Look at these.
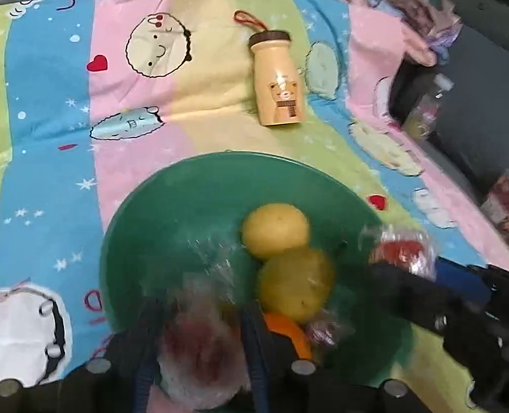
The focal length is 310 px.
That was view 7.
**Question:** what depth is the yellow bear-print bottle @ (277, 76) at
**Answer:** 0.403 m

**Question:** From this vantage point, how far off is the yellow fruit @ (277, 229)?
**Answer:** 0.242 m

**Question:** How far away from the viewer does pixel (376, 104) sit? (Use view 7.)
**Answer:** 0.609 m

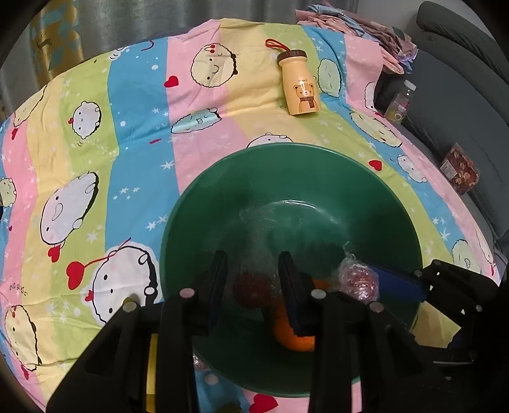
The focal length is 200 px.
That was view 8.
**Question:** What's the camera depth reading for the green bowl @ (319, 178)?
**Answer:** 0.199 m

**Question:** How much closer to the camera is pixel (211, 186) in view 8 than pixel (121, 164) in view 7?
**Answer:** 0.163 m

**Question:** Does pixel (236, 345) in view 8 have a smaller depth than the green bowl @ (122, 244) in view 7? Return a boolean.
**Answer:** true

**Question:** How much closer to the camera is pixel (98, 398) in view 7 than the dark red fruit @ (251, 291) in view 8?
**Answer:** 0.098 m

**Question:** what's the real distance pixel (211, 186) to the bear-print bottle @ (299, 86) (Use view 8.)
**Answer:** 0.289 m

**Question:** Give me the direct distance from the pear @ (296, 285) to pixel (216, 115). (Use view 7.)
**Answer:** 0.321 m

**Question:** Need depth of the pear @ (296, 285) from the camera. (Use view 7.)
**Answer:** 0.202 m

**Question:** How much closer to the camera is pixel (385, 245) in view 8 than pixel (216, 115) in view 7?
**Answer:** 0.287 m

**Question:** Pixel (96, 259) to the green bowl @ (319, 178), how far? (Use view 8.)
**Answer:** 0.288 m

